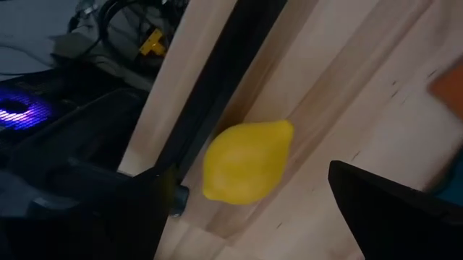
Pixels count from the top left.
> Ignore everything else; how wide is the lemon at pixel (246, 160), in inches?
1.8 in.
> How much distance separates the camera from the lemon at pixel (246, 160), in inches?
4.6 in.
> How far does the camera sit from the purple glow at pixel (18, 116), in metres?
0.482 m.
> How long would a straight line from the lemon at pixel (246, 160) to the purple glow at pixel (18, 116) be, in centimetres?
58.4 cm.
